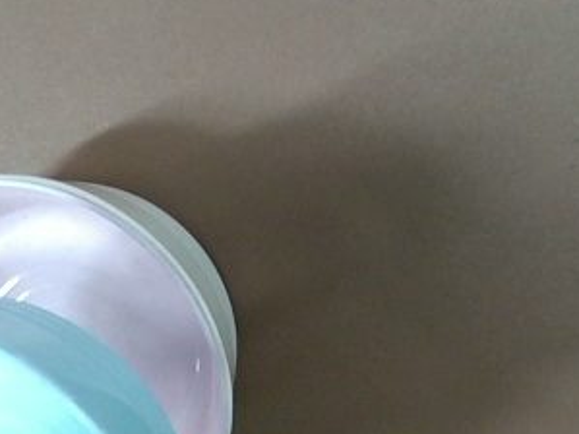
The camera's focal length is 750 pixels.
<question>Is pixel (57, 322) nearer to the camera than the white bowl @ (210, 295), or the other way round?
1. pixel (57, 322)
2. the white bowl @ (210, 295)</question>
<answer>1</answer>
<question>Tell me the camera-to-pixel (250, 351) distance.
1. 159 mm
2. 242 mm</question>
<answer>2</answer>
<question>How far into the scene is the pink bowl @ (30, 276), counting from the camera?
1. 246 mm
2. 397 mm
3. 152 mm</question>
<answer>1</answer>
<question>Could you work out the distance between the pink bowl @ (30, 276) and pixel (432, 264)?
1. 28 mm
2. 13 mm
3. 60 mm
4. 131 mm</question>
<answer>4</answer>
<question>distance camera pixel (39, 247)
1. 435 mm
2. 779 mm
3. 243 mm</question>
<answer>3</answer>
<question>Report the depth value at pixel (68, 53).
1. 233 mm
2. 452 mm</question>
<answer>1</answer>
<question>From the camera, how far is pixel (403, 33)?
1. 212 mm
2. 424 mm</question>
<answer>1</answer>
